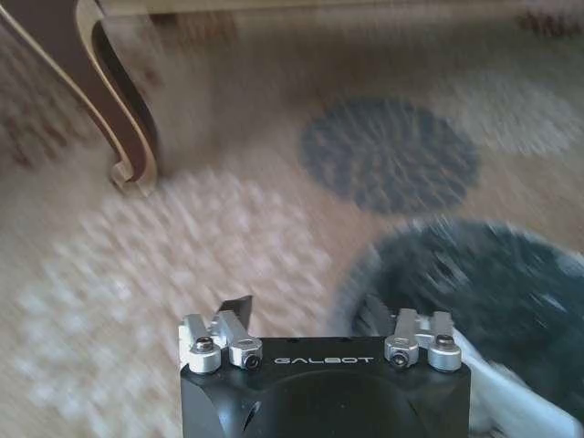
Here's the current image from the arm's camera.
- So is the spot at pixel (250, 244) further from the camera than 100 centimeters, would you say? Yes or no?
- No.
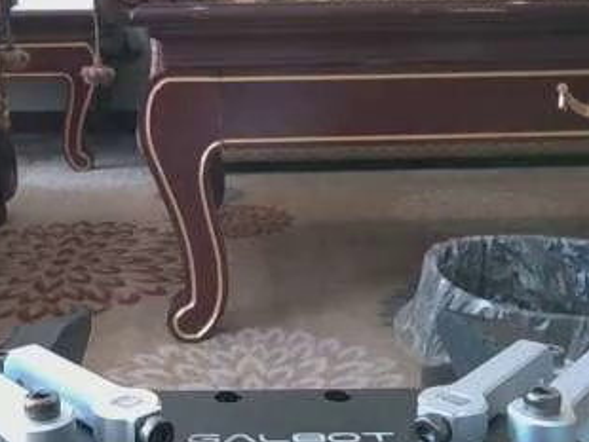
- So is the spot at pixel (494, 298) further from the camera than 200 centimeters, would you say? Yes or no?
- No.
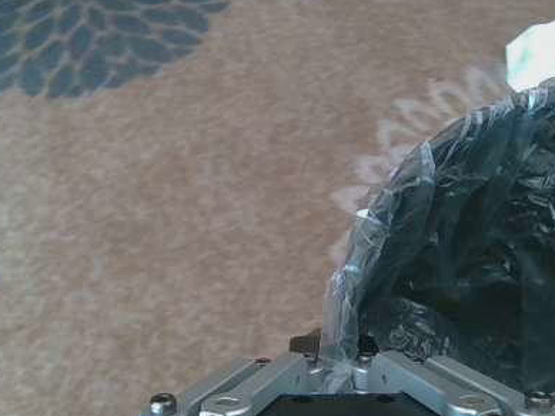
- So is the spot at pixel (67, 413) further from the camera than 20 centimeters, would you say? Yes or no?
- Yes.
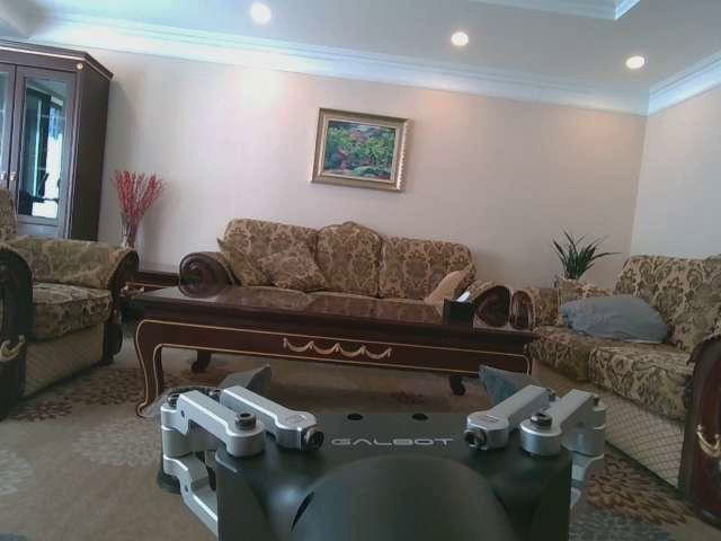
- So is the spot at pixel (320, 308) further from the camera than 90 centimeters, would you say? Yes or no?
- Yes.
